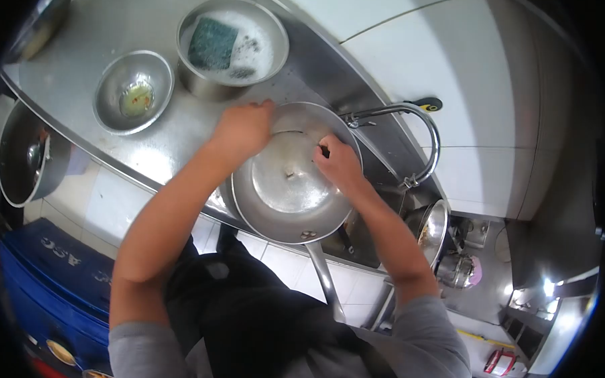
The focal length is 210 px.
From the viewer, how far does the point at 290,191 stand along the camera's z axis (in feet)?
1.54

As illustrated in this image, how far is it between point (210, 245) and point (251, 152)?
3.558 feet

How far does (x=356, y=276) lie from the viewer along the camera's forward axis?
194.7 cm

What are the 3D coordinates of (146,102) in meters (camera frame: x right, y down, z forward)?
(-0.286, -0.160, 0.272)

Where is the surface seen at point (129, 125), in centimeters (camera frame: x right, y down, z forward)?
(-30.1, -11.1, 25.4)

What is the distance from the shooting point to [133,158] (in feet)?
0.90

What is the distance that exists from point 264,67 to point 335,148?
213mm

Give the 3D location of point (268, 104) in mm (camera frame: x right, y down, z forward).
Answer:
(-59, -146, 335)

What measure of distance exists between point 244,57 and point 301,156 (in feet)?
0.84

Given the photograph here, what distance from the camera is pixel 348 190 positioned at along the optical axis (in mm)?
394

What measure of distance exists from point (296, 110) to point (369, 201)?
9.70 inches

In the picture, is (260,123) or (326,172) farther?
(326,172)

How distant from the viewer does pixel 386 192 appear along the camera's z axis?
88.5cm

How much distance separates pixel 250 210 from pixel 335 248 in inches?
22.67

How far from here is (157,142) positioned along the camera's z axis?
300 mm

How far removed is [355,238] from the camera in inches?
37.96

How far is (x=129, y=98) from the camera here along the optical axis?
24.8cm

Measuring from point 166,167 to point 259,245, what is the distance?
1.12m

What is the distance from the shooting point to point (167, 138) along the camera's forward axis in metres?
0.31
